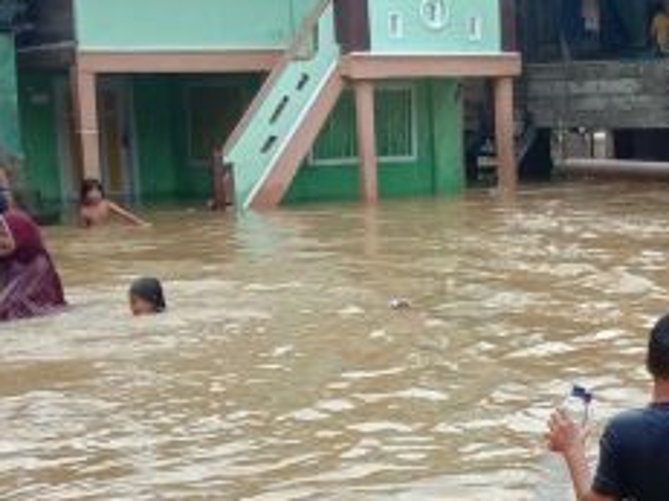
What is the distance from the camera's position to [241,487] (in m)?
6.72

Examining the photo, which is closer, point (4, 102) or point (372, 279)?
point (372, 279)

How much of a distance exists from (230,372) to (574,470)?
429 cm

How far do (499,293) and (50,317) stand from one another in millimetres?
3269

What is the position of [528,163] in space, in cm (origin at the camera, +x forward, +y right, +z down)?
(2851, 322, -144)

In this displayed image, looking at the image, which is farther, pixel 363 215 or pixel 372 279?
pixel 363 215

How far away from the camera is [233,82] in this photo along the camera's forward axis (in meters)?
24.8

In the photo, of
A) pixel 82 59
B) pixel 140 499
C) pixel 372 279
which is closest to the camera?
pixel 140 499

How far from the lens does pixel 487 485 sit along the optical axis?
21.7 feet

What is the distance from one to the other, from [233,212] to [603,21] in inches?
405

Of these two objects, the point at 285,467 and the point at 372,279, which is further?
the point at 372,279

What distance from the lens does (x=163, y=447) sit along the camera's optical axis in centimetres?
756

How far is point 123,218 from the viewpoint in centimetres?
2043

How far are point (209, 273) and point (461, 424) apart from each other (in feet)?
22.5

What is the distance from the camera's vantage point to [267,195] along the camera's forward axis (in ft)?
69.3

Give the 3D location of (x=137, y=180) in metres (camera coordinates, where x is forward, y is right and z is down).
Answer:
(24.85, -2.82, -0.99)

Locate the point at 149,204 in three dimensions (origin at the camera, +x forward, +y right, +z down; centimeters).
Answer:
(2362, -252, -63)

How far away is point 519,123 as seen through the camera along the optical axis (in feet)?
93.2

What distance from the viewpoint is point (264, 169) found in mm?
21138

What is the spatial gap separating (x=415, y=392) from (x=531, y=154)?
20211mm

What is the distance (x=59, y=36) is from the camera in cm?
2177

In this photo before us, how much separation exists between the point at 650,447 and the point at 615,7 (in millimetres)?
23848

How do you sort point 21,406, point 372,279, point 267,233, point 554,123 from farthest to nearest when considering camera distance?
point 554,123 > point 267,233 > point 372,279 > point 21,406
